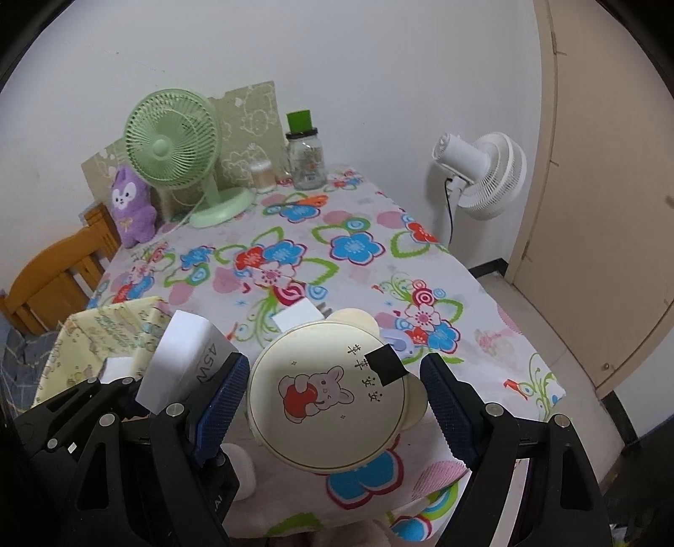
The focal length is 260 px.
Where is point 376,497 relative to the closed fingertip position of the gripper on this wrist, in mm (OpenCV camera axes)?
(31, 127, 24)

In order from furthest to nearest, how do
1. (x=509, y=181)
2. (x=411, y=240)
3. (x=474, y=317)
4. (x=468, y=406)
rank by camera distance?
1. (x=509, y=181)
2. (x=411, y=240)
3. (x=474, y=317)
4. (x=468, y=406)

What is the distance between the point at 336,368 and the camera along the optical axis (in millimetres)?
114

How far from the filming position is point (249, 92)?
480 mm

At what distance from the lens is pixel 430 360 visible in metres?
0.11

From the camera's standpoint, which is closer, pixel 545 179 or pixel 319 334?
pixel 319 334

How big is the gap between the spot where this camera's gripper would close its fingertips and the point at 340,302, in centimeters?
17.8

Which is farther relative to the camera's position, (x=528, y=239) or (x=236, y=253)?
(x=528, y=239)

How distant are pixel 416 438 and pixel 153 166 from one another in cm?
57.5

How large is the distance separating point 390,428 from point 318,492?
0.423ft

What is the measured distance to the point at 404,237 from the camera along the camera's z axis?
0.39 meters

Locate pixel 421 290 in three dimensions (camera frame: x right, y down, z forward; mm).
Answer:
(105, 2, 305)

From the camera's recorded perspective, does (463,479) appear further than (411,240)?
No

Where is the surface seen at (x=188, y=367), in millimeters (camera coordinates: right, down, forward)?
(-68, 37, 103)

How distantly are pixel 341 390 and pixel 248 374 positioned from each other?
44mm

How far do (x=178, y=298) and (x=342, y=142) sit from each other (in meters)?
0.58

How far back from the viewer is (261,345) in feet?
0.90

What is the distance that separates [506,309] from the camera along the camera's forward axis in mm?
1114

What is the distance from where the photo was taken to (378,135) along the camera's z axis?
65.0 centimetres

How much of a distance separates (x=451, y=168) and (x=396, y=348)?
23.75 inches

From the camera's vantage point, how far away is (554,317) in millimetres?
940

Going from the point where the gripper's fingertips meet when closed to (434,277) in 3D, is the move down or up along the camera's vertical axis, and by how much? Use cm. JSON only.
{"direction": "up", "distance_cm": 5.0}

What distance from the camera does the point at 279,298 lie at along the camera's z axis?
322mm

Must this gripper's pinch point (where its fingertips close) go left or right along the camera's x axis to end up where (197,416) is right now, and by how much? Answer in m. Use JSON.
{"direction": "left", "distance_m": 0.045}

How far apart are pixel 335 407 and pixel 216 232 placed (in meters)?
0.48

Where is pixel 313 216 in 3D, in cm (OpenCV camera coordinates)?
(-4.0, -13.5, 46.9)

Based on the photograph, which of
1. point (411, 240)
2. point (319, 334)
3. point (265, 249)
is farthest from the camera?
point (265, 249)
